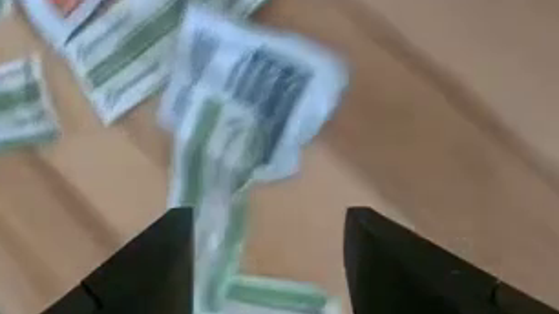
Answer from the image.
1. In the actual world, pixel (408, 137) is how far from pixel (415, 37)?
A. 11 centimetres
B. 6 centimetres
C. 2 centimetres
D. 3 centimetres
D
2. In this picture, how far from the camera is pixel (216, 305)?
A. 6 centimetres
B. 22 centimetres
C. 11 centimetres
B
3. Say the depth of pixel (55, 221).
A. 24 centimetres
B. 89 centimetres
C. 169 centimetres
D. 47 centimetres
A
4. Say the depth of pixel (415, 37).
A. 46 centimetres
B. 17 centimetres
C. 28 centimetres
B
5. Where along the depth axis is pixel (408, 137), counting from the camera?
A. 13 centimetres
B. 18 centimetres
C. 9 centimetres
B
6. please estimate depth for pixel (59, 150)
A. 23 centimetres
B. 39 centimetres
A
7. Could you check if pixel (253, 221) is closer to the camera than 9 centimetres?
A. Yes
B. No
B
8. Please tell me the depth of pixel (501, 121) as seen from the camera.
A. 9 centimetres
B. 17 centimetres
B
